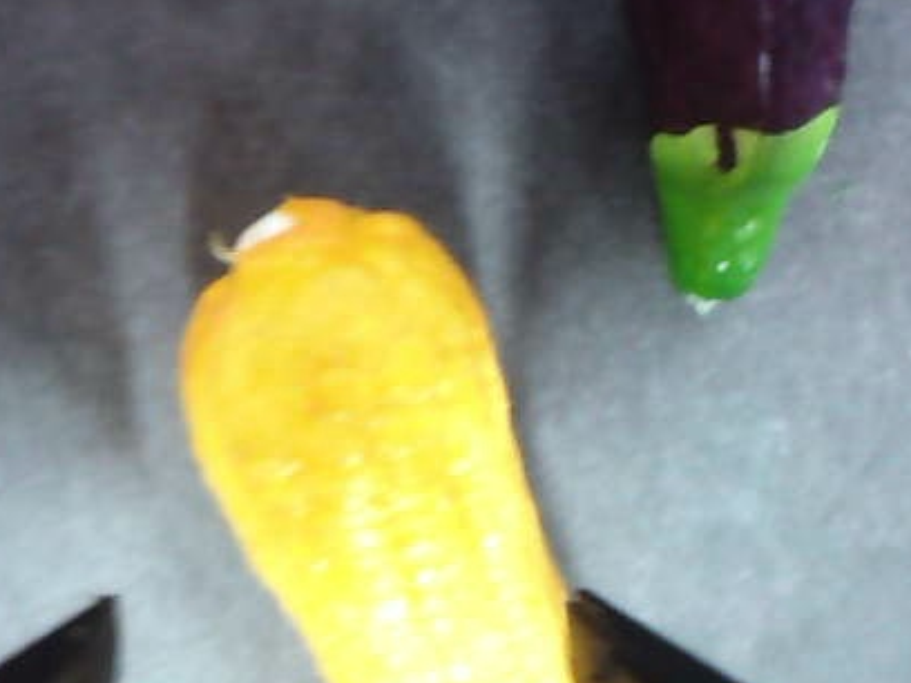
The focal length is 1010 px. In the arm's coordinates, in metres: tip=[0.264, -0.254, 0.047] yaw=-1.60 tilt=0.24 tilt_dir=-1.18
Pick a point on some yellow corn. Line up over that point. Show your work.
Yellow corn: at (344, 393)
Spot straight below the gripper: (344, 628)
Gap right in the image ≈ 0.000 m
Gap up in the image ≈ 0.033 m
Image right, in the arm's axes = (cos(yaw), sin(yaw)) = (cos(-1.60), sin(-1.60)) = (-0.029, -1.000)
Image up, in the arm's axes = (-sin(yaw), cos(yaw)) = (1.000, -0.029)
Move = gap right * image right + gap up * image up = 0.000 * (-0.029, -1.000) + 0.033 * (1.000, -0.029) = (0.033, -0.001) m
New position = tip + move = (0.264, -0.254) + (0.033, -0.001) = (0.297, -0.255) m
Length of the move = sqrt(0.033^2 + (-0.001)^2) = 0.033 m
Already lined up (within 0.02 m)? 0.033 >= 0.02, so no
